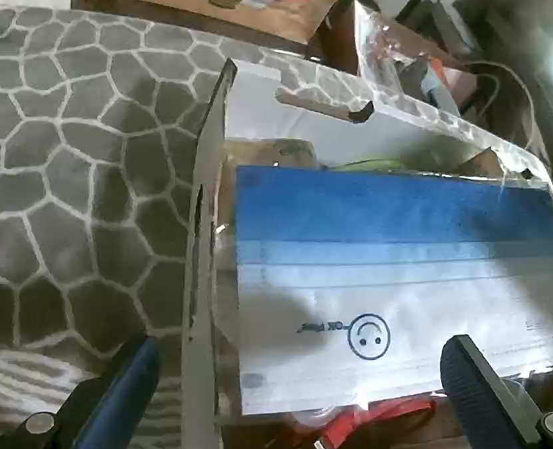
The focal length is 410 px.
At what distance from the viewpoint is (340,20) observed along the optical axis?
2.221ft

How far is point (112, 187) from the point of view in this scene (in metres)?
0.18

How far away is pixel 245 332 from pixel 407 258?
73 millimetres

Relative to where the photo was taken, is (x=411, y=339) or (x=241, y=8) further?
(x=241, y=8)

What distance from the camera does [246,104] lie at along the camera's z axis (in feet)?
0.59

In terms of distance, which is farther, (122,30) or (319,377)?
(122,30)

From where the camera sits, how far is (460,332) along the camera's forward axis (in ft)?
0.50

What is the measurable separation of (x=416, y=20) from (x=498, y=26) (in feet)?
0.86

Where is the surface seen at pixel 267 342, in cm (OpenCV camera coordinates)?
(-0.3, 4.0, 13.3)

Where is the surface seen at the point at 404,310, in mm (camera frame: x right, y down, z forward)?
(50, 34, 150)

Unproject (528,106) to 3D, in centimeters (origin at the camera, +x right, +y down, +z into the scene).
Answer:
(46.9, -22.7, 63.1)

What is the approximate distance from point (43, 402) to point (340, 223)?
13.9 cm

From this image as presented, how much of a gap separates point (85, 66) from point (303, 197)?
0.521 ft

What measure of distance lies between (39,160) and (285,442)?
169 mm

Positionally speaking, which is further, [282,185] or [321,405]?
[282,185]

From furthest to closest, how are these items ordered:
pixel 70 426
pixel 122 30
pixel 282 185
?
pixel 122 30
pixel 282 185
pixel 70 426

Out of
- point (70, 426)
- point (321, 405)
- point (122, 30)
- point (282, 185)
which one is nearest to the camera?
point (70, 426)

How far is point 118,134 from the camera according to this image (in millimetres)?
199

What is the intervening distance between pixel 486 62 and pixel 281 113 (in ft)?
2.61

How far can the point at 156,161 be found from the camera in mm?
200

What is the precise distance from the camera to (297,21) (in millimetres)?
593

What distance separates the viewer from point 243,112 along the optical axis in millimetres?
184

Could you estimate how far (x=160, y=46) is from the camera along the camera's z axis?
23.8cm
